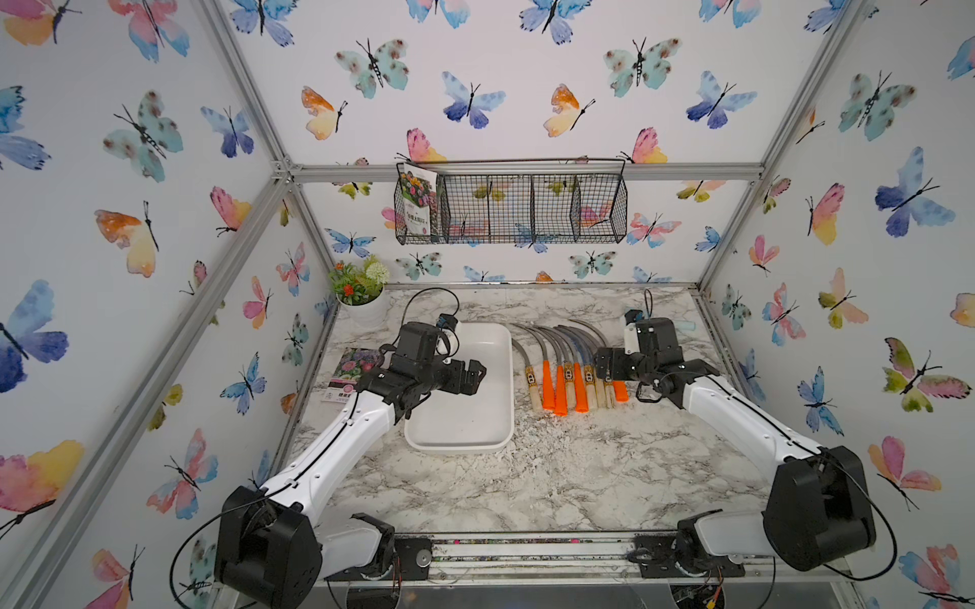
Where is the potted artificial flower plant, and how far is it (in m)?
(360, 290), 1.026 m
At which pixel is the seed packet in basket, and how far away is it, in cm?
(419, 186), 88.9 cm
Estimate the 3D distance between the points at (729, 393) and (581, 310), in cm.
63.7
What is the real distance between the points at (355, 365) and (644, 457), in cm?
77.1
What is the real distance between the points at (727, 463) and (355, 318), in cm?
103.9
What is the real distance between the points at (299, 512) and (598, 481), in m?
0.636
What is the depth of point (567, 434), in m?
0.922
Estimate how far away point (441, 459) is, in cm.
88.4
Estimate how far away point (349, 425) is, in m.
0.503
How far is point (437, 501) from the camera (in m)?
0.829
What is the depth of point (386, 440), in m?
0.910
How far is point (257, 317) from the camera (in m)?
0.892
